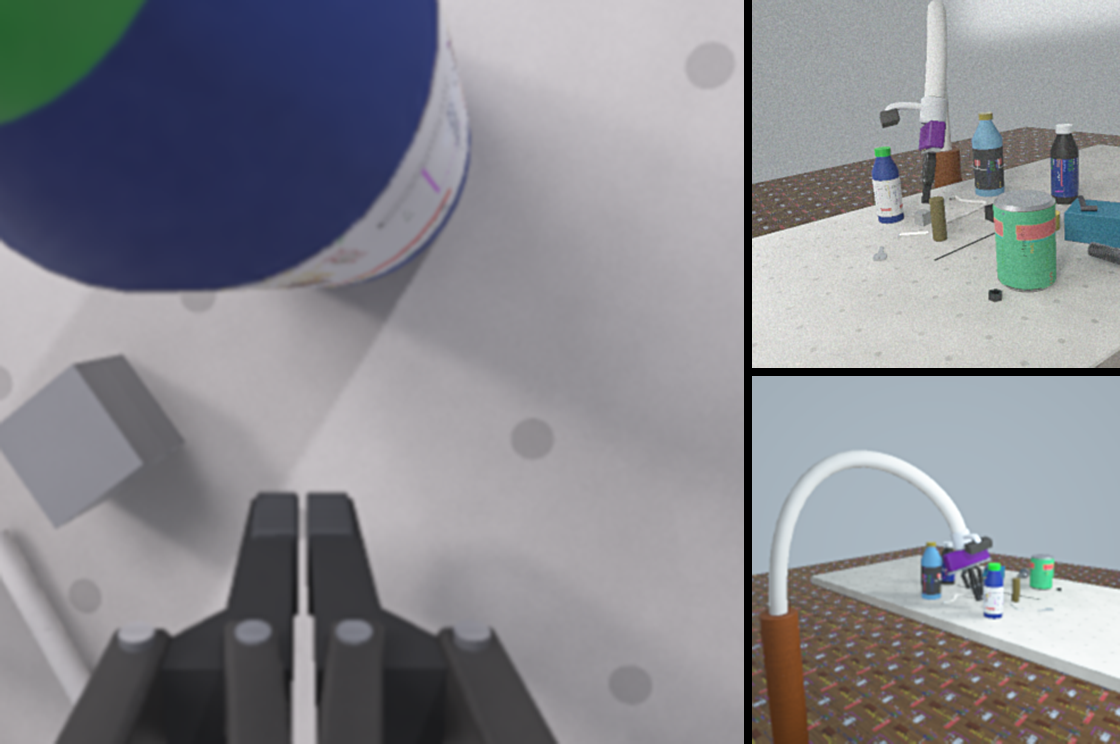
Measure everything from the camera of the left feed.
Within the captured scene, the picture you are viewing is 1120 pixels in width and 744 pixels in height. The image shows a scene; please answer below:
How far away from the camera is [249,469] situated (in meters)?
0.18

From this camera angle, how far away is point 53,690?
0.633ft

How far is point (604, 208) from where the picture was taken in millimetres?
166

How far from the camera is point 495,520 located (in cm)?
17.5

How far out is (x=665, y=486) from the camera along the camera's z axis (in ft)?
0.56

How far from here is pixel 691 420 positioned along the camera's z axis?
0.17 metres

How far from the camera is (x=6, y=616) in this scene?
0.633 ft

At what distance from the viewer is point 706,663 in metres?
0.17

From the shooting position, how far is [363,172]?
76mm
